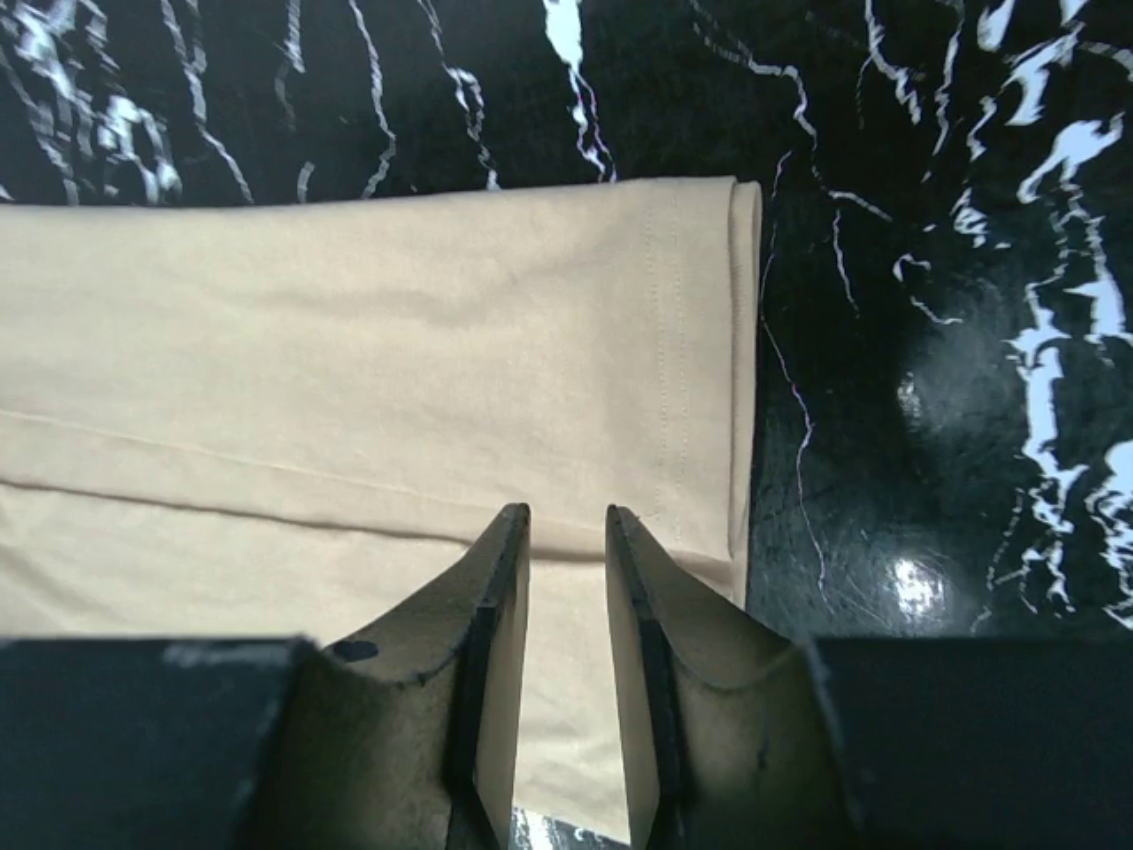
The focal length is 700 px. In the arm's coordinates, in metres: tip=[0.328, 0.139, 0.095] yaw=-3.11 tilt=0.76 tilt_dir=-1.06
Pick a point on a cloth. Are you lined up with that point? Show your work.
Cloth: pixel (269, 411)
Spot straight below the gripper: (666, 445)
Offset right in the picture: about -0.162 m
Offset up in the picture: about 0.002 m
Picture right, in the arm's axes = (cos(yaw), sin(yaw)) = (cos(-3.11), sin(-3.11)) = (-1.000, -0.032)
Picture up, in the arm's axes = (-sin(yaw), cos(yaw)) = (0.032, -1.000)
Move = offset right * picture right + offset up * picture up = -0.162 * (-1.000, -0.032) + 0.002 * (0.032, -1.000) = (0.162, 0.003) m
New position = tip + move = (0.328, 0.139) + (0.162, 0.003) = (0.490, 0.142) m
Length of the move = sqrt(0.162^2 + 0.003^2) = 0.162 m
Lined up (within 0.02 m)? 0.162 >= 0.02, so no
